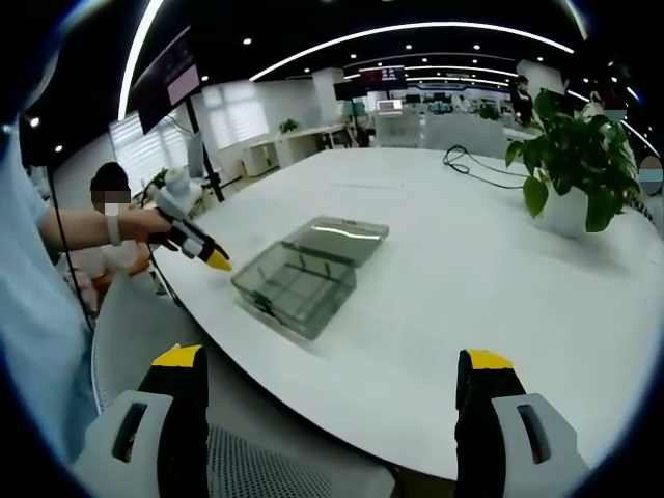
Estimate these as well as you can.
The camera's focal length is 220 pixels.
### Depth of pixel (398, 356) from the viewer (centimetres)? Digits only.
21.9

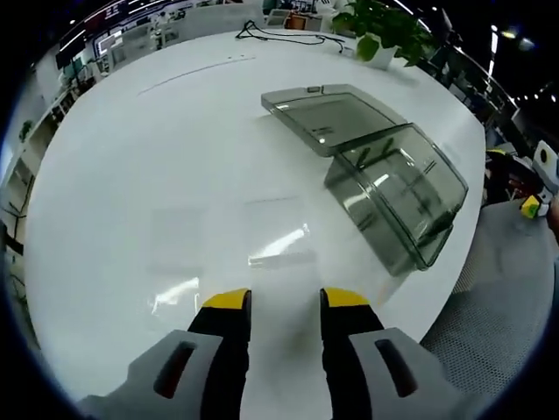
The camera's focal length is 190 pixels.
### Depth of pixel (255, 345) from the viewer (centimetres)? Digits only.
10.5

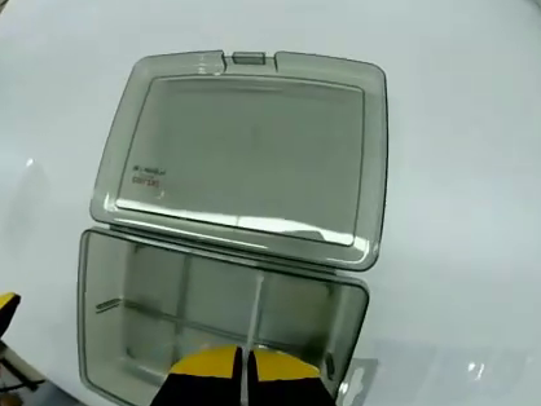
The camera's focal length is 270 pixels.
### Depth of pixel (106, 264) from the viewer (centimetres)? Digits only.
15.2

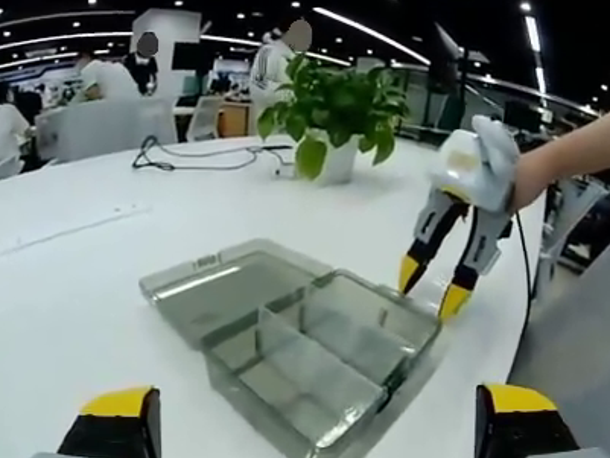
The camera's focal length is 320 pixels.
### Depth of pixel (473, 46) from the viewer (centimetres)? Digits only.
402.4

